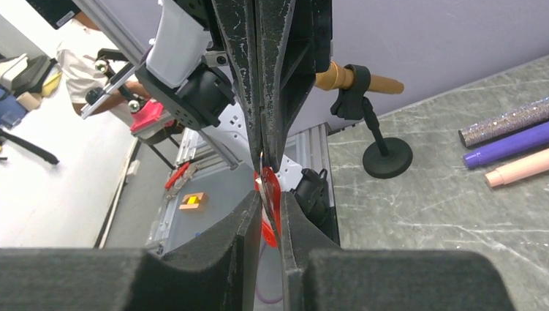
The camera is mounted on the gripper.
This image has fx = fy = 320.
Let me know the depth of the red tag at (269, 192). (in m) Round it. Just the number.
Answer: 0.14
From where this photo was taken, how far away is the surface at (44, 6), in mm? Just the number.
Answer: 752
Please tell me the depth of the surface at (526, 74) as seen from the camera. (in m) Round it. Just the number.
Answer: 0.68
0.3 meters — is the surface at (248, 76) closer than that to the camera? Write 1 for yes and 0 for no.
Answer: 1
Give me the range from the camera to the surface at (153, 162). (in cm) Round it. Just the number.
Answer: 291
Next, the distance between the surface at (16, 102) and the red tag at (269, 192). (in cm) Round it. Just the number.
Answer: 304
